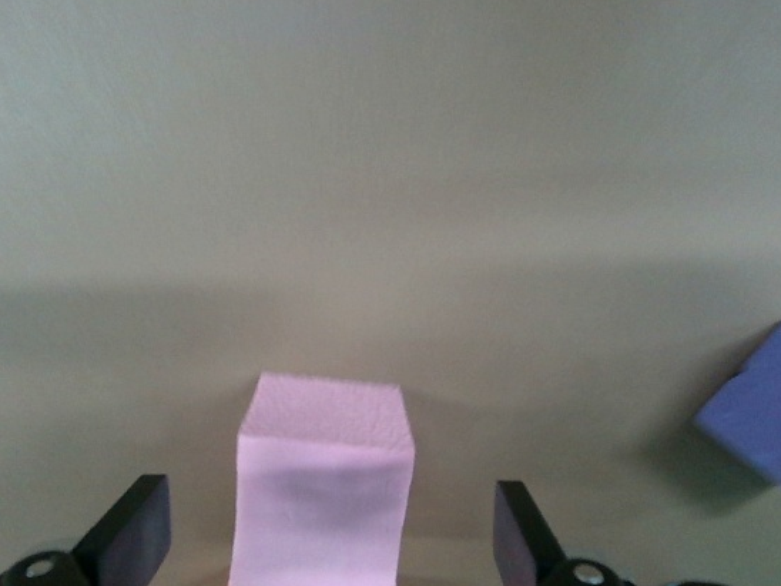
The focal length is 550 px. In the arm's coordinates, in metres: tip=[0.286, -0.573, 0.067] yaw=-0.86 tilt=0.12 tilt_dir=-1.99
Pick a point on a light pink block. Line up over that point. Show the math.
Light pink block: at (322, 492)
Where the gripper would land: (333, 491)
Error right in the image: about -0.003 m
Error up in the image: about 0.000 m
Image right, in the arm's axes = (cos(yaw), sin(yaw)) = (cos(-0.86), sin(-0.86)) = (0.652, -0.758)
Image up, in the arm's axes = (-sin(yaw), cos(yaw)) = (0.758, 0.652)
Move = error right * image right + error up * image up = -0.003 * (0.652, -0.758) + 0.000 * (0.758, 0.652) = (-0.002, 0.002) m
New position = tip + move = (0.286, -0.573) + (-0.002, 0.002) = (0.284, -0.571) m
Length of the move = sqrt((-0.002)^2 + 0.002^2) = 0.003 m
Lined up already (within 0.02 m)? 0.003 < 0.02, so yes
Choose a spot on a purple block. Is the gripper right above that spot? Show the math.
Purple block: at (770, 412)
Where the gripper would land: (333, 491)
Error right in the image: about 0.164 m
Error up in the image: about 0.008 m
Image right, in the arm's axes = (cos(yaw), sin(yaw)) = (cos(-0.86), sin(-0.86)) = (0.652, -0.758)
Image up, in the arm's axes = (-sin(yaw), cos(yaw)) = (0.758, 0.652)
Move = error right * image right + error up * image up = 0.164 * (0.652, -0.758) + 0.008 * (0.758, 0.652) = (0.113, -0.119) m
New position = tip + move = (0.286, -0.573) + (0.113, -0.119) = (0.399, -0.692) m
Length of the move = sqrt(0.113^2 + (-0.119)^2) = 0.164 m
Lined up (within 0.02 m)? 0.164 >= 0.02, so no
